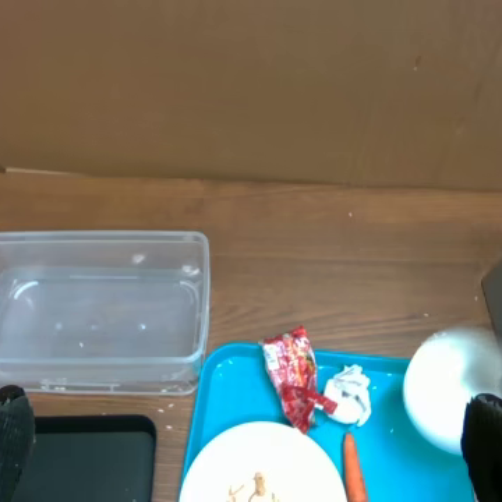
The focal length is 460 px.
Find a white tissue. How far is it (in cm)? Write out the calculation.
Pixel: (346, 391)
Edges: (344, 369), (349, 423)
Size in the image = √((349 - 344)² + (423 - 369)²) = 54 px
Real size ≈ 6.5 cm
Depth = focal length · real size / size in the image = 460 · 6.5 / 54 = 55.4 cm
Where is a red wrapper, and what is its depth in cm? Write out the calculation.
Pixel: (290, 360)
Edges: (279, 335), (313, 416)
Size in the image = √((313 - 279)² + (416 - 335)²) = 88 px
Real size ≈ 10.9 cm
Depth = focal length · real size / size in the image = 460 · 10.9 / 88 = 57.0 cm
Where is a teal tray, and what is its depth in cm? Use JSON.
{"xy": [413, 473], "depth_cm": 53.4}
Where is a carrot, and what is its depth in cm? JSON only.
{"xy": [352, 473], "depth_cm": 52.2}
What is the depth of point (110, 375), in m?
0.549
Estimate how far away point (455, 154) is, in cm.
74.2
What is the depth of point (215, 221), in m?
0.763
